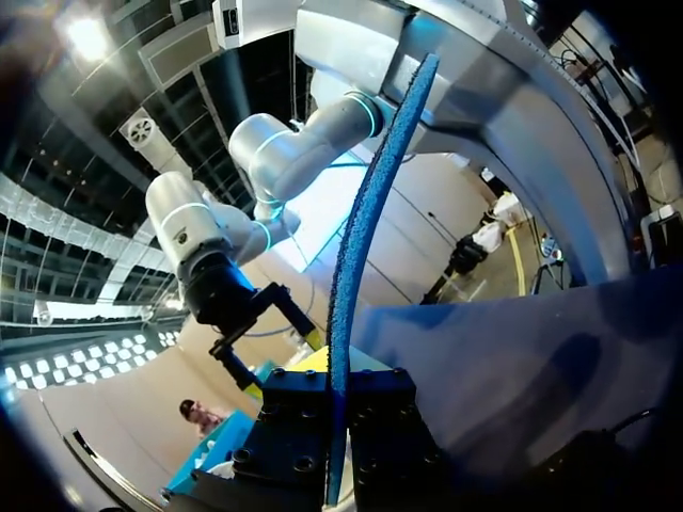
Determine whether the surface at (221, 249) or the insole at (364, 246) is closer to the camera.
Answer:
The insole at (364, 246)
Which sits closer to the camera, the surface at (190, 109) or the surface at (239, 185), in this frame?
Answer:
The surface at (190, 109)
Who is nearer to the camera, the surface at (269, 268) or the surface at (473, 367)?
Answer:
The surface at (473, 367)
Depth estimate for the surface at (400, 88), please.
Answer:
0.29 m
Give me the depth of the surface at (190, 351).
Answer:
2.21 m
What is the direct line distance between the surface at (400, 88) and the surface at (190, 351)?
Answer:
3.10 m
